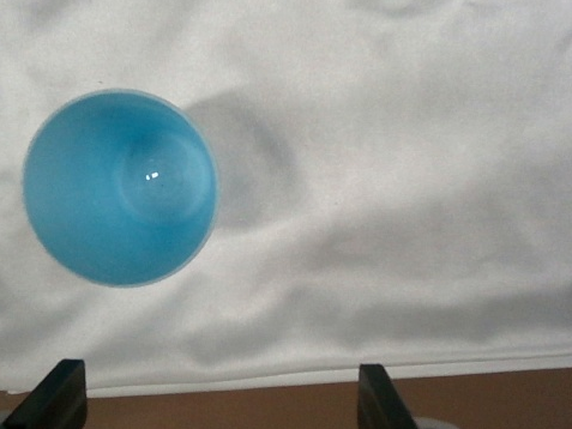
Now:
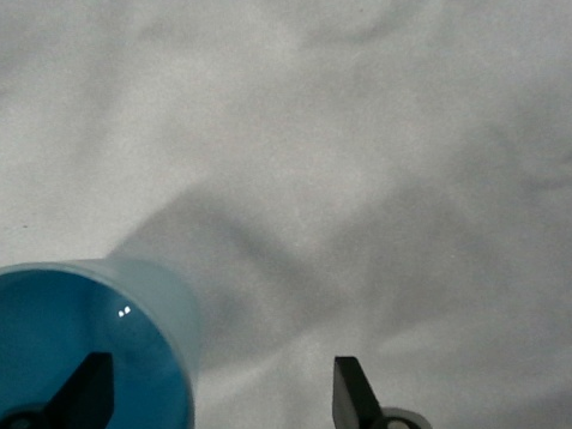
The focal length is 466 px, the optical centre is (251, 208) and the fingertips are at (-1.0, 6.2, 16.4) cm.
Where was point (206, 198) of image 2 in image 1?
[244, 100]
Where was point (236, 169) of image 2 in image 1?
[272, 85]
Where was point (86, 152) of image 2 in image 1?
[163, 39]
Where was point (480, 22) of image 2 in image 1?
[484, 27]
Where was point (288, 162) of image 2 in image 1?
[312, 91]
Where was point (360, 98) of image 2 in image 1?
[378, 59]
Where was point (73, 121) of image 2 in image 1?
[159, 11]
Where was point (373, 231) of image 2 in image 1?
[358, 160]
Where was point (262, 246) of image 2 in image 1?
[274, 147]
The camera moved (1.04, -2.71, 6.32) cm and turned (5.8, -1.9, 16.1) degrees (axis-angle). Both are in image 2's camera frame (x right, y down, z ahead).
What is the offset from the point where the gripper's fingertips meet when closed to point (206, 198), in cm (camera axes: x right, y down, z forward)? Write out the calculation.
Match in image 1: (244, 100)
Lens distortion: small
With the camera's turn undone = (244, 100) rotated by (-5.8, 1.9, -16.1) degrees = (237, 152)
Shift in y = 152 - 198 = -46 px
Pixels from centre = 152 - 208 = -56 px
Depth = (focal length * move down - pixels from centre * move ahead) / shift = (466 * (-2.71) - (-56) * 6.32) / (-46) = (-1262.86 - (-353.92)) / (-46) = -908.94 / (-46) = 19.8 cm
Right of the camera = (x - centre x) * depth / focal length = (206 - 251) * 19.8 / 466 = -1.9 cm
Down from the camera = (y - centre y) * depth / focal length = (198 - 208) * 19.8 / 466 = -0.4 cm
From the fingertips = (right, down, depth) - fingertips = (-1.9, -0.4, 19.8) - (-1.0, 6.2, 16.4) = (-0.9, -6.6, 3.4) cm
Would the fingertips close on that exact spot? no
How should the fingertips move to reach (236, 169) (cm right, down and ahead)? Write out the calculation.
Match in image 1: (272, 85)
Lens distortion: small
With the camera's turn undone = (272, 85) rotated by (-5.8, 1.9, -16.1) degrees = (259, 131)
Shift in y = 131 - 169 = -38 px
Pixels from centre = 131 - 208 = -77 px
Depth = (focal length * move down - pixels from centre * move ahead) / shift = (466 * (-2.71) - (-77) * 6.32) / (-38) = (-1262.86 - (-486.64)) / (-38) = -776.22 / (-38) = 20.4 cm
Right of the camera = (x - centre x) * depth / focal length = (236 - 251) * 20.4 / 466 = -0.7 cm
Down from the camera = (y - centre y) * depth / focal length = (169 - 208) * 20.4 / 466 = -1.7 cm
From the fingertips = (right, down, depth) - fingertips = (-0.7, -1.7, 20.4) - (-1.0, 6.2, 16.4) = (0.3, -7.9, 4.0) cm
Would the fingertips close on that exact spot? no
